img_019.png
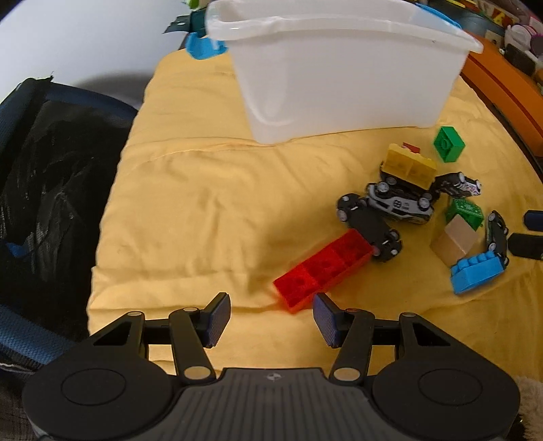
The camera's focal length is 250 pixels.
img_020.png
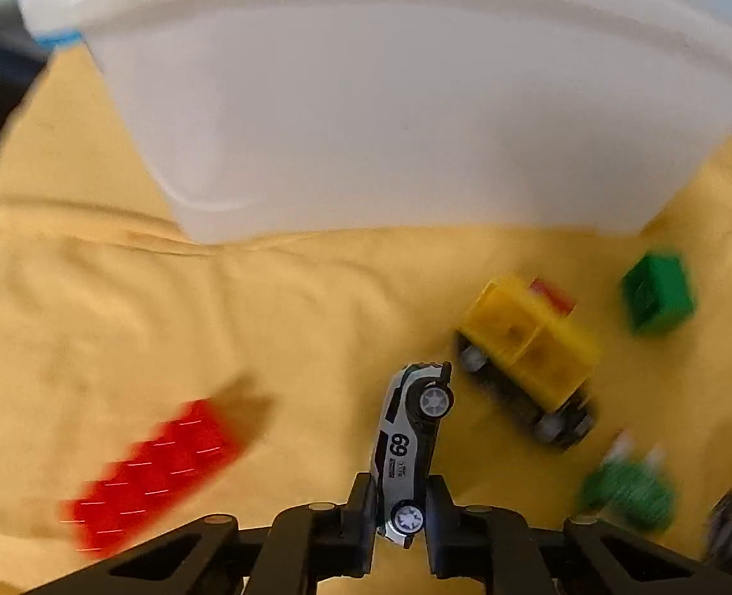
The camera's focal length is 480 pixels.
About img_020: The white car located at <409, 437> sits 13.0 cm from the camera.
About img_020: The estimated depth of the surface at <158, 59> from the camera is 11.7 cm.
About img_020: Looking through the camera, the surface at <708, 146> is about 15.9 cm away.
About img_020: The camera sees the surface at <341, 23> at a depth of 11.6 cm.
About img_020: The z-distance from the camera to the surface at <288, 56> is 12.5 cm.
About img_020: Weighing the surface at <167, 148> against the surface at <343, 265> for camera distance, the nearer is the surface at <167, 148>.
